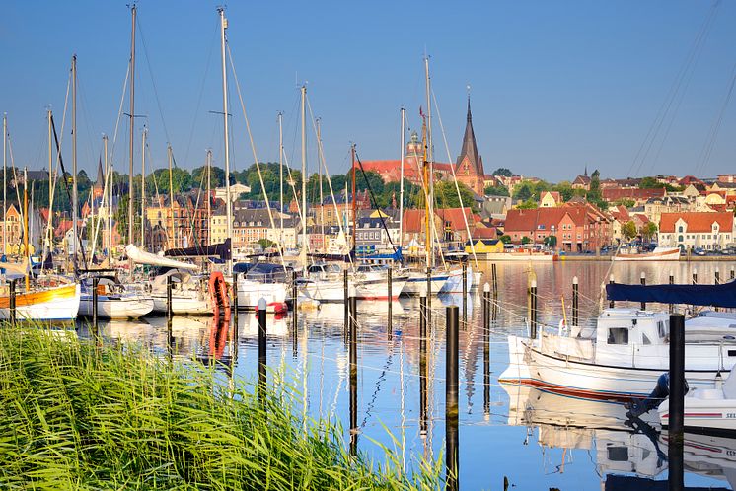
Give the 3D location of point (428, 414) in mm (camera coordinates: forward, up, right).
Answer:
(22391, -3909, 1402)

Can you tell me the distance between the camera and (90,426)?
13.2 meters

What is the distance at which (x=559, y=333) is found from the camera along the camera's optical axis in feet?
90.4

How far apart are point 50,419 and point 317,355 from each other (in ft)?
66.2

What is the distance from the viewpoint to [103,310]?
44.6 m

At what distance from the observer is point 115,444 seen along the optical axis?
1228cm

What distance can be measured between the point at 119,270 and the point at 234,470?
150ft

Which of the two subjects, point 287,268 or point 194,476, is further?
point 287,268

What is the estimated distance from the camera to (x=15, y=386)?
575 inches

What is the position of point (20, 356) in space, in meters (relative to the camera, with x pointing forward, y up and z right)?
(15.74, -1.80, -5.65)

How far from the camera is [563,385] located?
25578 mm

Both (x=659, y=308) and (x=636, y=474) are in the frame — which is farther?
(x=659, y=308)

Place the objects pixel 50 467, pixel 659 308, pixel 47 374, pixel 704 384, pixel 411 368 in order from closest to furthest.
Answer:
pixel 50 467 < pixel 47 374 < pixel 704 384 < pixel 411 368 < pixel 659 308

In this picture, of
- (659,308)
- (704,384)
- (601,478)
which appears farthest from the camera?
(659,308)

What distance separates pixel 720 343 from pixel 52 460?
17.1m

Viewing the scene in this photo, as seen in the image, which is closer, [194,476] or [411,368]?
[194,476]

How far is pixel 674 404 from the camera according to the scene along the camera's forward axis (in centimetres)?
1486

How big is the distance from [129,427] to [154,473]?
4.07ft

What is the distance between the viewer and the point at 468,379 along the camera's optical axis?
2803 centimetres

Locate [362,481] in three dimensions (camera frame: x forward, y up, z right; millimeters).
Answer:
(10969, -2674, -61)

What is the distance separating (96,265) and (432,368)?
38182mm

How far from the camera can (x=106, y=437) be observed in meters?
12.5

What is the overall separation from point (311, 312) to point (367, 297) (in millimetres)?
7479
